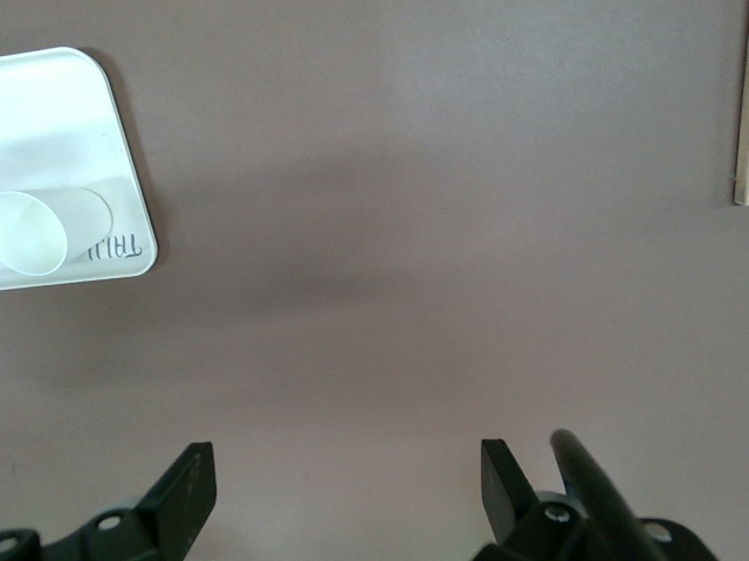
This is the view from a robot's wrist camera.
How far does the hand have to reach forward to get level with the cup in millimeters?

282 millimeters

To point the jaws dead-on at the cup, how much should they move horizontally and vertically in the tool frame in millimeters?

304 millimeters left / 63 millimeters up

